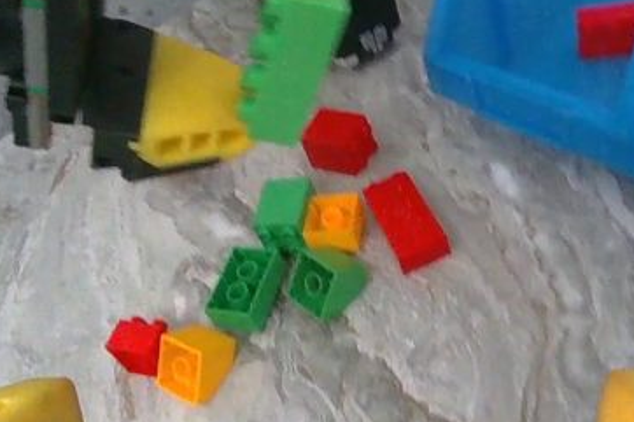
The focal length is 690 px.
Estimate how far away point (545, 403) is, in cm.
33.2
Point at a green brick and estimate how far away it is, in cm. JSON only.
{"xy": [293, 62], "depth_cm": 22.4}
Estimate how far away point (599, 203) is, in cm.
40.6
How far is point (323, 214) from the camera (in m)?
0.44
